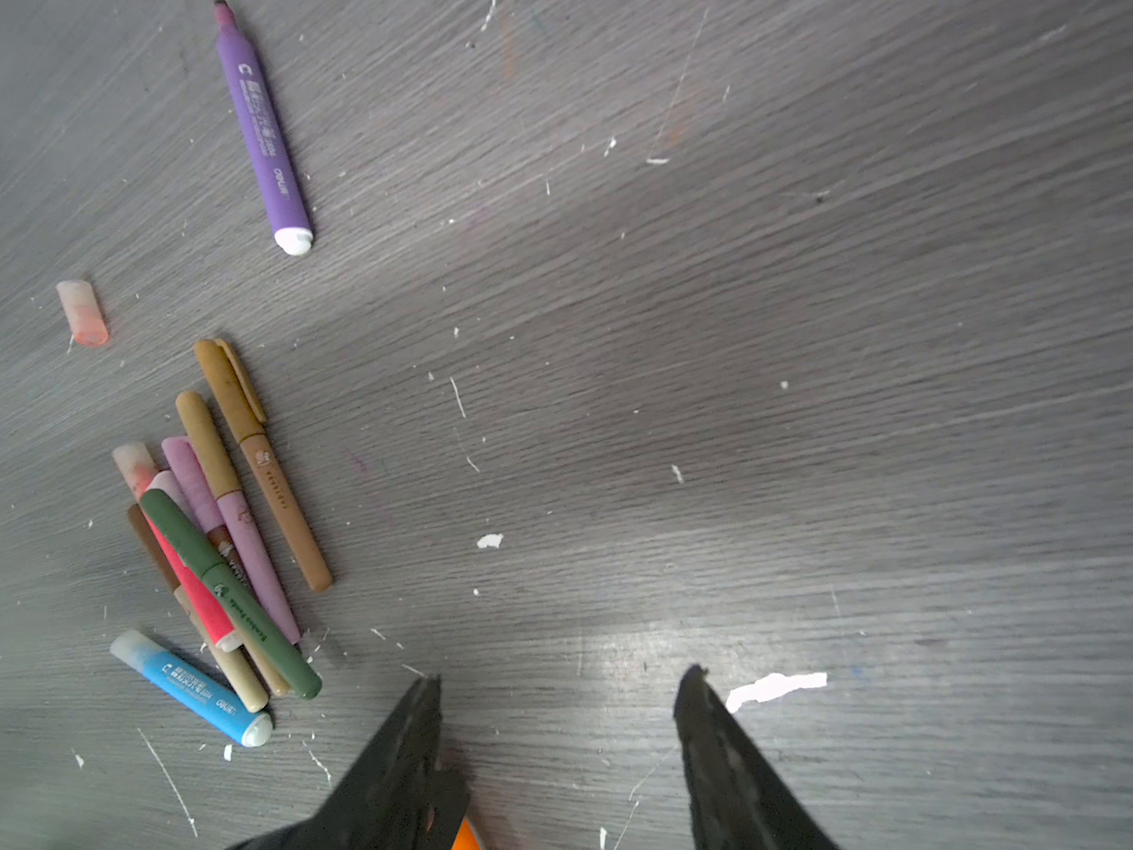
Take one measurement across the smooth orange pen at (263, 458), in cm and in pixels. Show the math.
Real size ≈ 13.4 cm
Edge pixels: (209, 340), (325, 590)
Apparent size = √((325 - 209)² + (590 - 340)²) = 276 px
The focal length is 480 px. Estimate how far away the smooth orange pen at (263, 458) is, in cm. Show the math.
Depth = focal length · real size / apparent size = 480 · 13.4 / 276 = 23.3 cm
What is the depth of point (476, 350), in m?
0.19
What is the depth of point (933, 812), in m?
0.14
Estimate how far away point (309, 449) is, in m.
0.23
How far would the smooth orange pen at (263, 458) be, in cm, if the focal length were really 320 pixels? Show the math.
Depth = focal length · real size / apparent size = 320 · 13.4 / 276 = 15.5 cm
